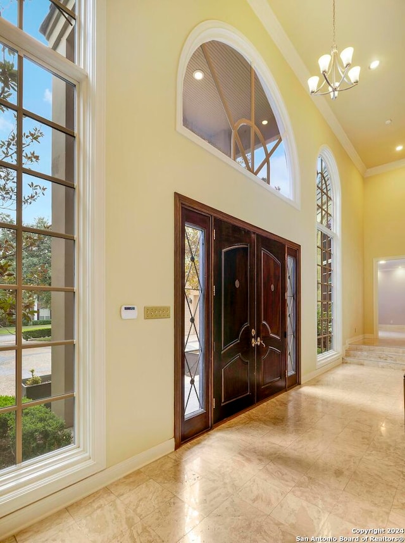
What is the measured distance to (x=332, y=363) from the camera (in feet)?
19.6

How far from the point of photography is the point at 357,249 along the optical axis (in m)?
7.96

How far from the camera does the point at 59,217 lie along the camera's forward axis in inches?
79.0

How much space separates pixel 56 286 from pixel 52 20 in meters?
1.83

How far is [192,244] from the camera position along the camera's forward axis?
287 centimetres

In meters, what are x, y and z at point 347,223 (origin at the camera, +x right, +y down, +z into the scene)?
(3.58, -1.18, 7.20)

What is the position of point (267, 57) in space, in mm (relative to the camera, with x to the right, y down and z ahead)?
(932, -3067, 4195)

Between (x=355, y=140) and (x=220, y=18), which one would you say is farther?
(x=355, y=140)

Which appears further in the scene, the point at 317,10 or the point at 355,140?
the point at 355,140

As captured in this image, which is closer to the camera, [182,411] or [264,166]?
[182,411]

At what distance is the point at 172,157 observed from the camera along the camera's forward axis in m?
2.64

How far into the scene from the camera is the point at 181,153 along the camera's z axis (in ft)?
8.98

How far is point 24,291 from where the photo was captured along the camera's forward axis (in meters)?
1.82

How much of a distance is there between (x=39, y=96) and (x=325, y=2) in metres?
4.10

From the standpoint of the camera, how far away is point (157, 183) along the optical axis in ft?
8.21

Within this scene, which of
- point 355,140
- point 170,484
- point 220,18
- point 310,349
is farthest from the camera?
point 355,140

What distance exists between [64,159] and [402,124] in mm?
7367

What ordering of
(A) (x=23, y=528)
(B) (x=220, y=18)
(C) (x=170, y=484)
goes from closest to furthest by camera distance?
(A) (x=23, y=528) < (C) (x=170, y=484) < (B) (x=220, y=18)

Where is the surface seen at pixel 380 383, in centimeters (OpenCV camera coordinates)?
(291, 184, 479)

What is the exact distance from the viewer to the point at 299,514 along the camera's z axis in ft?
5.92

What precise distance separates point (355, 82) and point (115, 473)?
485cm

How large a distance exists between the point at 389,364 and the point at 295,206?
12.9ft

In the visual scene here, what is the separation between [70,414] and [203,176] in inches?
92.6
